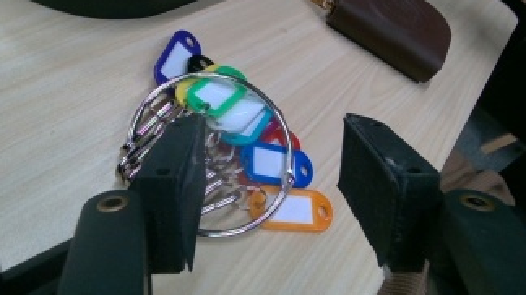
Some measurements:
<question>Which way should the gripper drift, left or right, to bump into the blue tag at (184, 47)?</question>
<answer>Left</answer>
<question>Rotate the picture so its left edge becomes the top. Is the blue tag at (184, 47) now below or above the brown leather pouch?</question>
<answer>Above</answer>
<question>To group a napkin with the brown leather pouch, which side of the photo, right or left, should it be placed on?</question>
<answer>Right</answer>
